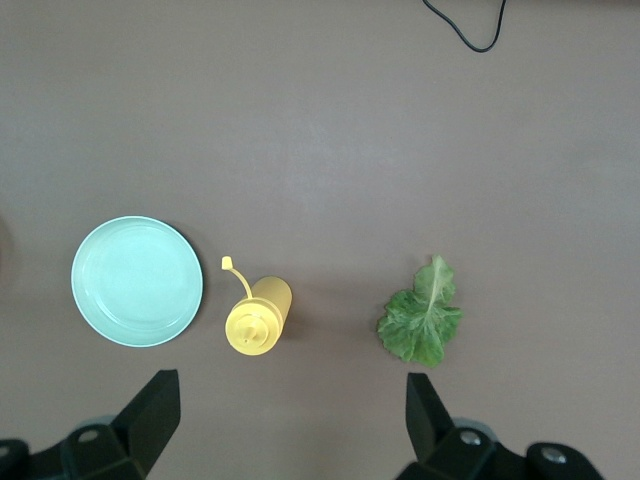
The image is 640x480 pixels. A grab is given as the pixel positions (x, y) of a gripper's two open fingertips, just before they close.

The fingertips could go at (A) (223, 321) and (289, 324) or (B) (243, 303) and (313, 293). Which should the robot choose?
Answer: A

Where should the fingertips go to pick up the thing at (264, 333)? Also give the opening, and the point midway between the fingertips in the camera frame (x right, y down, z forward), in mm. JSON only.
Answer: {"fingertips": [[219, 317], [291, 314]], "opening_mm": 85, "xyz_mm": [-78, 87, 451]}

